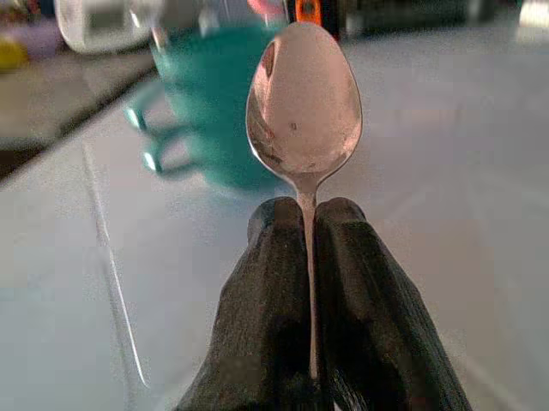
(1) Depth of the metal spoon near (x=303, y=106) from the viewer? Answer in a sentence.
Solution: In this image, the depth of the metal spoon near (x=303, y=106) is roughly 0.122 meters.
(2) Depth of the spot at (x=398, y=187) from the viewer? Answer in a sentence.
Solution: The spot at (x=398, y=187) has a depth from the camera of 0.219 meters.
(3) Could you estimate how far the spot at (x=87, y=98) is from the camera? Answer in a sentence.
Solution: From where the picture was taken, the spot at (x=87, y=98) is about 0.527 meters away.
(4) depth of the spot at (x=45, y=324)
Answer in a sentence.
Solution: In camera coordinates, the spot at (x=45, y=324) has a depth of 0.174 meters.
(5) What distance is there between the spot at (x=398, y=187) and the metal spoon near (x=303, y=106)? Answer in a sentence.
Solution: The 3D distance between the spot at (x=398, y=187) and the metal spoon near (x=303, y=106) comes to 0.121 meters.
